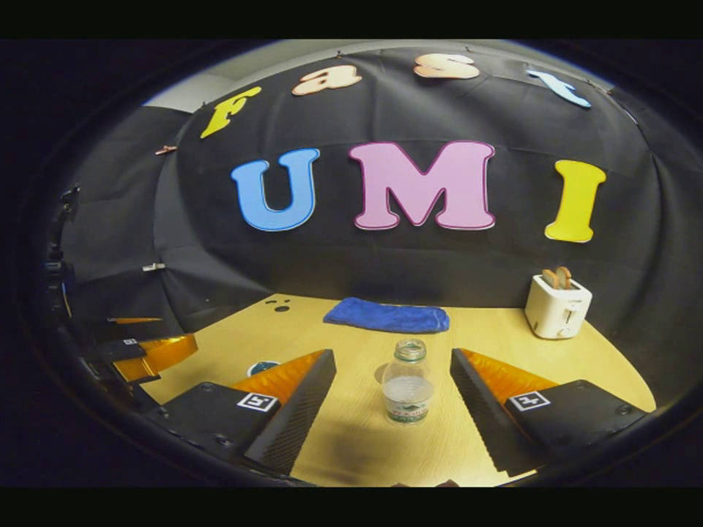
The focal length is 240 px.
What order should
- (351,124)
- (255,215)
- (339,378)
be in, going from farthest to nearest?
(255,215), (351,124), (339,378)

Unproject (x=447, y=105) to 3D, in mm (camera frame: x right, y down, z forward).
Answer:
(244, -520, 476)

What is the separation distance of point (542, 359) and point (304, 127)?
3.236 ft

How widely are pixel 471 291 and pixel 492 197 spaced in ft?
1.090

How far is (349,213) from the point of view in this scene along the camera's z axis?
690mm

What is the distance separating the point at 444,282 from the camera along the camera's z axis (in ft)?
2.194

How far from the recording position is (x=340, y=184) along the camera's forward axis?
668 mm

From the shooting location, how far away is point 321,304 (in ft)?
2.891

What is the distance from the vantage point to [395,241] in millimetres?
674

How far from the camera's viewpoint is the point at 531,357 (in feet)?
1.225

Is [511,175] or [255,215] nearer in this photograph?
[511,175]

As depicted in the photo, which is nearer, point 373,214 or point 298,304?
point 373,214

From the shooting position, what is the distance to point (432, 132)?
52.6cm

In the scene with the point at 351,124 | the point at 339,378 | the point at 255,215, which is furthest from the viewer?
the point at 255,215

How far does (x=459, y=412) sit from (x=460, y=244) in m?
0.497

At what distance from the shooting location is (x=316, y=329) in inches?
27.20

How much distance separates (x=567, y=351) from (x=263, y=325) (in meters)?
0.907

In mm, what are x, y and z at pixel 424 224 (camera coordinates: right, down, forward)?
(202, -127, 624)

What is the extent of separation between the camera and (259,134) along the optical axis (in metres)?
0.662

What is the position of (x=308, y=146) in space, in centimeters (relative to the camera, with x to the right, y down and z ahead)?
(-15.1, -41.7, 64.5)

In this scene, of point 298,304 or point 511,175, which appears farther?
point 298,304

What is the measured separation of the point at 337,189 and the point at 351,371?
0.566 meters

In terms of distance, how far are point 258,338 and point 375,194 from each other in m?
0.600
